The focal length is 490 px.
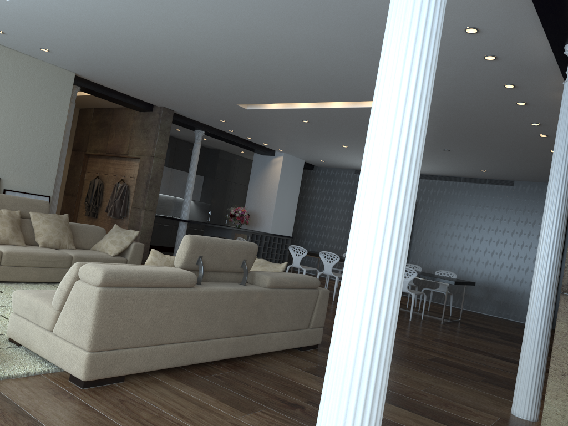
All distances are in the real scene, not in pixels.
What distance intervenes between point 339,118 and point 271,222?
4.92 meters

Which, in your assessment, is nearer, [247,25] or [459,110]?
[247,25]

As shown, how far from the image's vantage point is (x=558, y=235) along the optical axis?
146 inches

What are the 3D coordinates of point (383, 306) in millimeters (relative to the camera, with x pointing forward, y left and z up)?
(1355, -274, -257)

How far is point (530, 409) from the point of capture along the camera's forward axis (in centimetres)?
367

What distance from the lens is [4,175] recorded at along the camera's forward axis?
7203mm

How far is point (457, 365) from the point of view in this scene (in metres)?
5.15

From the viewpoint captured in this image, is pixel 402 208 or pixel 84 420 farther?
pixel 84 420

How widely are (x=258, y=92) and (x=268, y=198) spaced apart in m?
5.48

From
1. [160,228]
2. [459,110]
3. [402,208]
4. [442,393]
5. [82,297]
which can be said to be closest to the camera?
[402,208]

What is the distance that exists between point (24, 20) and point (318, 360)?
5.09m

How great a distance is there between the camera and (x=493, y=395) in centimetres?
420

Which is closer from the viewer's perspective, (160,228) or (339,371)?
(339,371)

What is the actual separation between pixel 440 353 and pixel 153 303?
374 centimetres

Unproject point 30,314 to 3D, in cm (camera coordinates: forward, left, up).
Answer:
(323, 167, -67)

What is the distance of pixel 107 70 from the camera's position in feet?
24.1

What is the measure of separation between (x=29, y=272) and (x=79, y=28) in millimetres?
2845

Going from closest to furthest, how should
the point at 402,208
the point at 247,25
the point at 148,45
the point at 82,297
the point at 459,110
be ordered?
the point at 402,208, the point at 82,297, the point at 247,25, the point at 148,45, the point at 459,110

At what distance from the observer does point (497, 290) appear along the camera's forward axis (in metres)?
10.7

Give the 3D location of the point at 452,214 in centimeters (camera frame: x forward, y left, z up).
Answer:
(1149, -393, -5)

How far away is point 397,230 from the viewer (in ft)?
4.47

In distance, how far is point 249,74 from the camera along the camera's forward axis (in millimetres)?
6371

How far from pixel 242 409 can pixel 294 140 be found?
8.06 m
